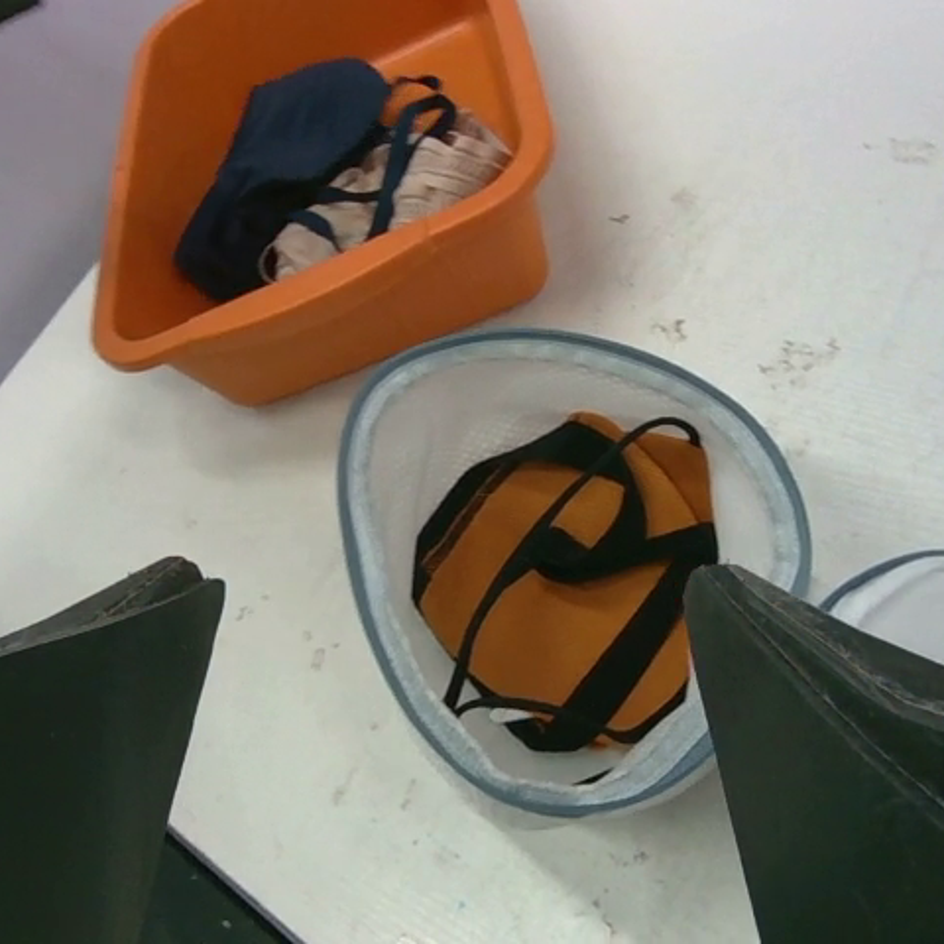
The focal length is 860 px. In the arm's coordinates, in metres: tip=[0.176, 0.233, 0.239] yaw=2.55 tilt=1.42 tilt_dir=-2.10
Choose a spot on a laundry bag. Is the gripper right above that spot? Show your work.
Laundry bag: at (490, 394)
Spot straight below the gripper: (639, 753)
Error right in the picture: about -0.044 m
Error up in the picture: about 0.144 m
Picture right, in the arm's axes = (cos(yaw), sin(yaw)) = (cos(2.55), sin(2.55)) = (-0.830, 0.558)
Picture up, in the arm's axes = (-sin(yaw), cos(yaw)) = (-0.558, -0.830)
Move = error right * picture right + error up * picture up = -0.044 * (-0.830, 0.558) + 0.144 * (-0.558, -0.830) = (-0.044, -0.144) m
Goal = tip + move = (0.176, 0.233) + (-0.044, -0.144) = (0.132, 0.089) m
Distance to move = sqrt((-0.044)^2 + (-0.144)^2) = 0.151 m
Lined up (within 0.02 m)? 0.151 >= 0.02, so no
